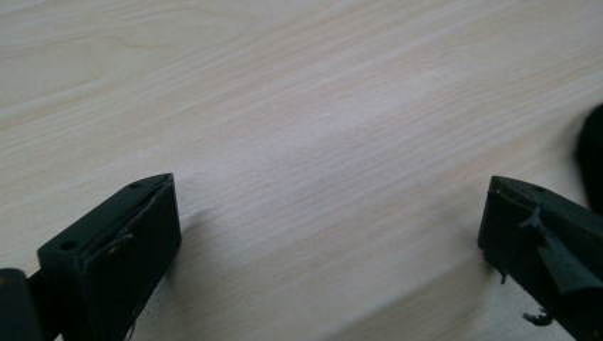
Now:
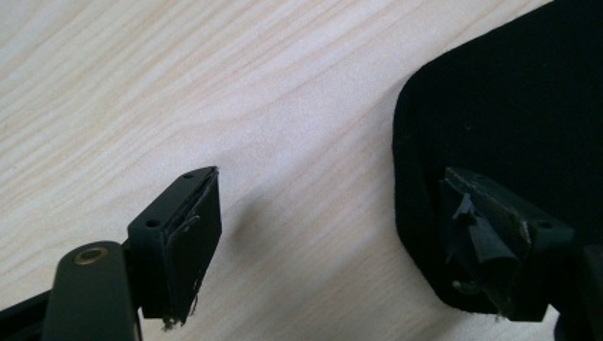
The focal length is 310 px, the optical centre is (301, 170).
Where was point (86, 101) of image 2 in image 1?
out of view
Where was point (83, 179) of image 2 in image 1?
out of view
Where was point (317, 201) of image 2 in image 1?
[392, 15]
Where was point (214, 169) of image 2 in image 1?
on the gripper
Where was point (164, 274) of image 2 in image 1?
on the gripper
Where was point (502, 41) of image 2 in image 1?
out of view
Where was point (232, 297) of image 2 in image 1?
[316, 58]
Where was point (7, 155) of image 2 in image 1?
out of view
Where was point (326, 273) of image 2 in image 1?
[394, 54]
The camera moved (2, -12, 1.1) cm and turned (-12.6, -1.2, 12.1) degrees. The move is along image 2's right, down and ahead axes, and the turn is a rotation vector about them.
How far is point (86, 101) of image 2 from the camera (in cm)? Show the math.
In image 1: out of view, so can't triangulate
Depth by eye ≈ 13.0 cm
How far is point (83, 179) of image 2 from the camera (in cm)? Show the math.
In image 1: out of view, so can't triangulate
Depth by eye ≈ 12.2 cm
